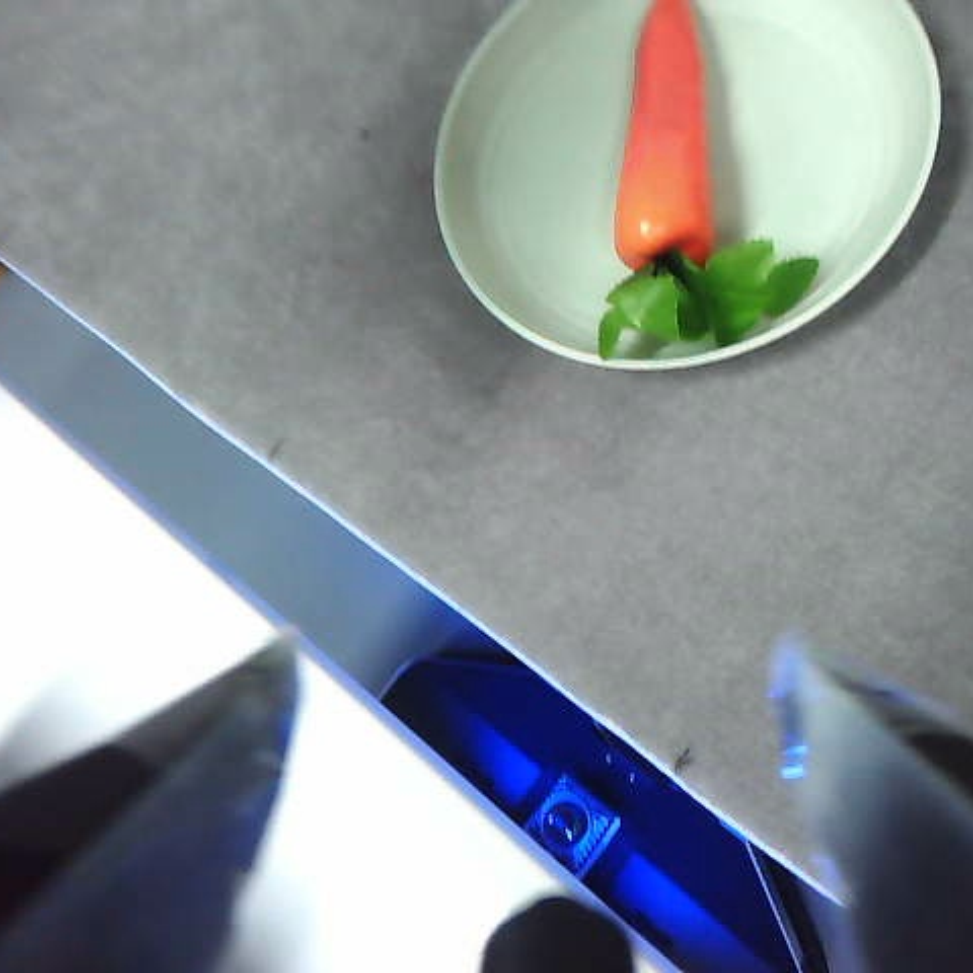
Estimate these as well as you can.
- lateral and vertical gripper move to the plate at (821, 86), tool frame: right 11.4 cm, up 8.8 cm
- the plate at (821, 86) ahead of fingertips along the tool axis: 29.0 cm
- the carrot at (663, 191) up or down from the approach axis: up
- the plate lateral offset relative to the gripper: right 11.4 cm
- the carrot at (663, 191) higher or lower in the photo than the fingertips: higher
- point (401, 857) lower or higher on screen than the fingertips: lower
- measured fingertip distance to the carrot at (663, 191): 25.1 cm
